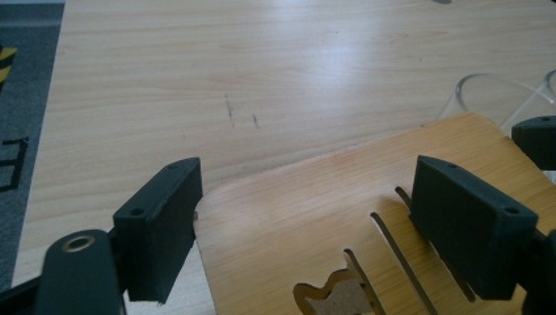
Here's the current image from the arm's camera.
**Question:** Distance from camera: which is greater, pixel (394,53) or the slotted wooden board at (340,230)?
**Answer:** pixel (394,53)

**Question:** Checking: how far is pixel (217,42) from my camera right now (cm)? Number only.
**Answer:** 32.3

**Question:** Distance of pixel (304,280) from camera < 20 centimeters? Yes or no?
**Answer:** yes

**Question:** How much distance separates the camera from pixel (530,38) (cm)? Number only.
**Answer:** 42.7

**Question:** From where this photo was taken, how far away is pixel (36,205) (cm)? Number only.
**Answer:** 18.9

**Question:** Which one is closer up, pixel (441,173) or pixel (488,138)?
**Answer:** pixel (441,173)

